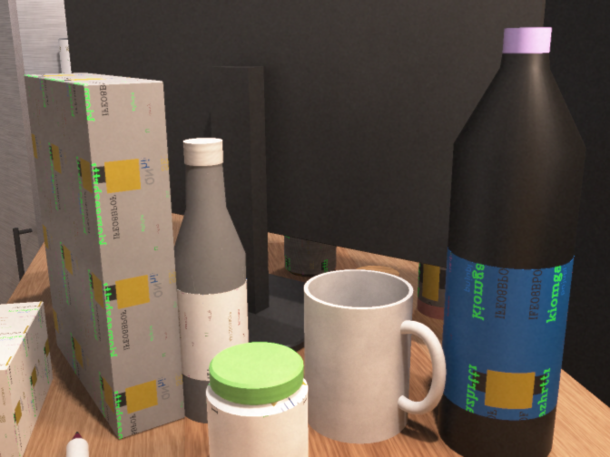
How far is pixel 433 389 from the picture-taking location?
19.17 inches

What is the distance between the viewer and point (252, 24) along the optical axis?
67.1 centimetres

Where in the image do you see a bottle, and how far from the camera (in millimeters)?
[207,274], 499 millimeters

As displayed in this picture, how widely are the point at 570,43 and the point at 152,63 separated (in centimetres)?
60.3

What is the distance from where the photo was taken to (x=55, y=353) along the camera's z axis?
661mm

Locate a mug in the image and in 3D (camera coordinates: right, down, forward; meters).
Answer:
[363, 355], at (0.044, 0.096, 0.488)

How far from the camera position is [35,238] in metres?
1.276

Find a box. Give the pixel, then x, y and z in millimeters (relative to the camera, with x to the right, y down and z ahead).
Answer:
(110, 240), at (-143, 9, 472)

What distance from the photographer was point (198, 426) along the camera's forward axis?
53.2 centimetres

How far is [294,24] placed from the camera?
0.641m

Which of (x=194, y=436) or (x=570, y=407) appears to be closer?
(x=194, y=436)

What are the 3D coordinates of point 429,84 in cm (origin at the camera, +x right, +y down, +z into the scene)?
(11.0, -12.7, 57.4)

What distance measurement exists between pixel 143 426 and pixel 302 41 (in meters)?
0.388

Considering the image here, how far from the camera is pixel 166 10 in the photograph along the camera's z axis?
737mm

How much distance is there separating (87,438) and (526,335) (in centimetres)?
34.8

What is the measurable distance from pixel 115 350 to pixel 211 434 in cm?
11.4

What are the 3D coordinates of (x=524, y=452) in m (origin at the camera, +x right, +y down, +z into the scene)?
(0.161, 0.164, 0.477)

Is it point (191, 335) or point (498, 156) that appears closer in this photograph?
point (498, 156)

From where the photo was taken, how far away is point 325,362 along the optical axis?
50.0 cm
